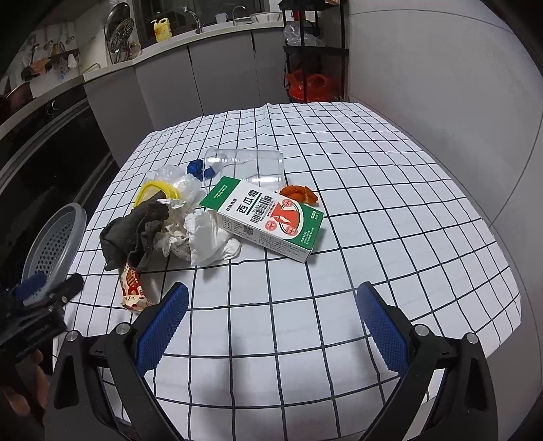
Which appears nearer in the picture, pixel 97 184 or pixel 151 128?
pixel 97 184

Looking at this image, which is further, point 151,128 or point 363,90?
point 151,128

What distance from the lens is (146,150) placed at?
44.8cm

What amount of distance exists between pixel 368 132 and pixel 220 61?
98.6 cm

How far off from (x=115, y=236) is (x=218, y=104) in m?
1.175

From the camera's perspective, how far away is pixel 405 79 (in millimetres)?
378

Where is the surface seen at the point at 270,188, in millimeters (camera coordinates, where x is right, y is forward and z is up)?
(-3, 277, 57)

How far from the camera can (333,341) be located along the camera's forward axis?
152 millimetres

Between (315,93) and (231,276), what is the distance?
0.882 m

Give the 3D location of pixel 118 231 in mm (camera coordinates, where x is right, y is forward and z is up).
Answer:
(-158, 171, 0)

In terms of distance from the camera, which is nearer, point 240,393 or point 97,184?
point 240,393

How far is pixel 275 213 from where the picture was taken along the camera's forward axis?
8.05 inches

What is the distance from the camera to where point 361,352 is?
141 millimetres

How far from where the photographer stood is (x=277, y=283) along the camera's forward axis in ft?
0.634

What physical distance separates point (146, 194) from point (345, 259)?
264mm

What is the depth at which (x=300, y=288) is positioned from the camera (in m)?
0.188

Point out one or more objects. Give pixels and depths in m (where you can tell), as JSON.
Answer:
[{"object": "red printed snack wrapper", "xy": [134, 288], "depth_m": 0.168}, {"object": "blue cap", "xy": [199, 168], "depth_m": 0.314}, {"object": "yellow-rimmed lid", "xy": [155, 188], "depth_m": 0.242}, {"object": "dark grey rag", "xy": [132, 227], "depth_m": 0.179}, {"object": "clear plastic cup", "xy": [251, 165]}]

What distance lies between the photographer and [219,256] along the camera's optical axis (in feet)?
0.692
